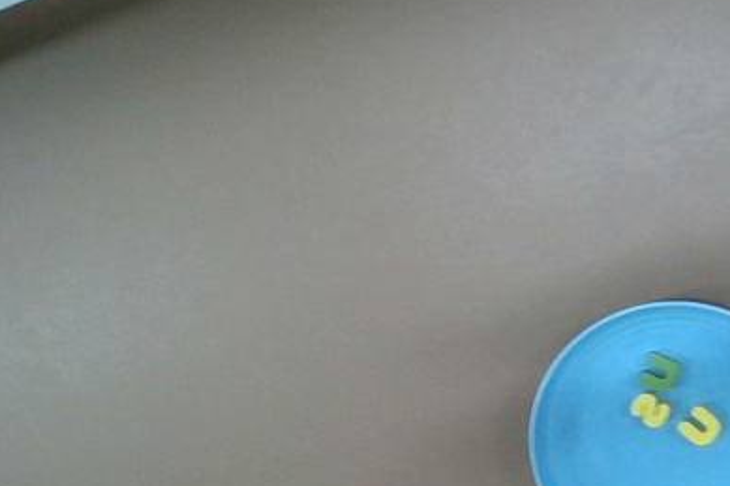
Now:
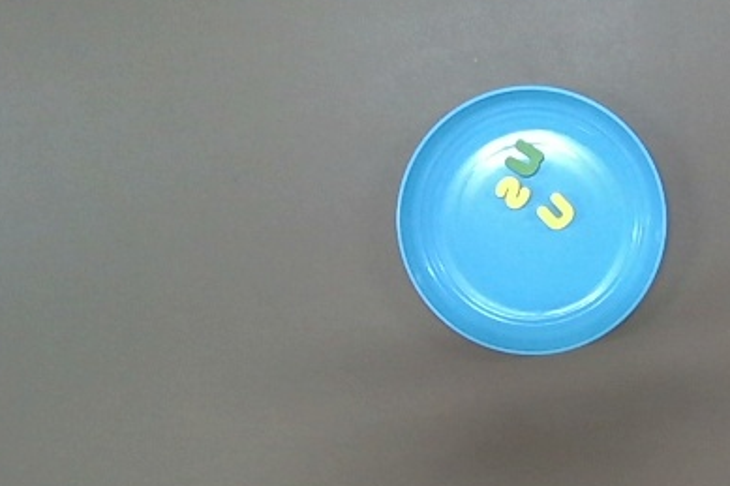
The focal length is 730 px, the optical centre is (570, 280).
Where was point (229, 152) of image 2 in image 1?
[355, 386]
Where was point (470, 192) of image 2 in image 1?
[601, 411]
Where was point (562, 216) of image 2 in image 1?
[707, 431]
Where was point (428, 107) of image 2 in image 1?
[551, 325]
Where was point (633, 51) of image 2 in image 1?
out of view
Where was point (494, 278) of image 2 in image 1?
out of view
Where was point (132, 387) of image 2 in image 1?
out of view
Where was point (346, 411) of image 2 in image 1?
out of view
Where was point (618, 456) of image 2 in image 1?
out of view
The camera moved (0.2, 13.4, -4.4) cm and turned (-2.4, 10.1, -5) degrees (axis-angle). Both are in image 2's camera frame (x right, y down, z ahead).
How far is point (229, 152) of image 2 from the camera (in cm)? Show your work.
Same point in image 1: (355, 386)
Lens distortion: small
Corrected for the turn = (355, 386) rotated by (2.4, -10.1, 5) degrees = (200, 335)
Disparity in y = 335 - 152 = 183 px
Pixels from centre = 335 - 280 = 55 px
Depth = (focal length * move down - pixels from centre * move ahead) / disparity = (730 * 13.4 - 55 * (-4.4)) / 183 = (9782 - (-242)) / 183 = 10024 / 183 = 54.8 cm
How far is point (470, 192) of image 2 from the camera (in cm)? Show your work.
Same point in image 1: (601, 411)
Lens distortion: small
Corrected for the turn = (601, 411) rotated by (2.4, -10.1, 5) degrees = (462, 377)
Disparity in y = 377 - 192 = 185 px
Pixels from centre = 377 - 280 = 97 px
Depth = (focal length * move down - pixels from centre * move ahead) / disparity = (730 * 13.4 - 97 * (-4.4)) / 185 = (9782 - (-426.8)) / 185 = 10208.8 / 185 = 55.2 cm
